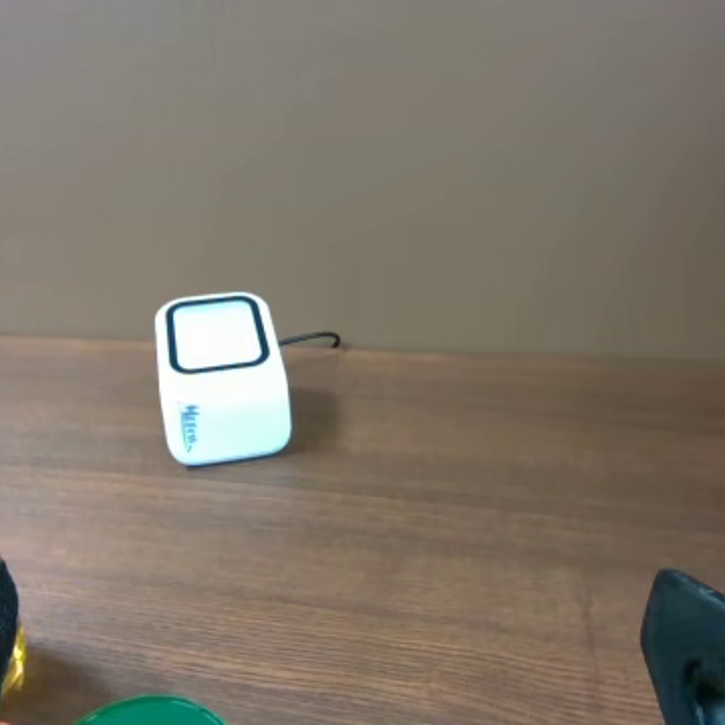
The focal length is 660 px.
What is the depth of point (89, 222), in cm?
64.7
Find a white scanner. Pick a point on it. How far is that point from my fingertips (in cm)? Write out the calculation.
Where the fingertips would meet: at (328, 600), depth: about 9.5 cm
White scanner: at (222, 375), depth: about 46.8 cm
Ahead = object depth - fingertip depth = 46.8 - 9.5 = 37.3 cm
Right of the fingertips: about -7.6 cm
Down from the fingertips: about -2.4 cm
Distance = sqrt(ahead^2 + right^2 + down^2) = sqrt(37.3^2 + (-7.6)^2 + (-2.4)^2) = 38.1 cm
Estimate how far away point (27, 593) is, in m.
0.365
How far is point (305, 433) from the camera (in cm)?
51.4
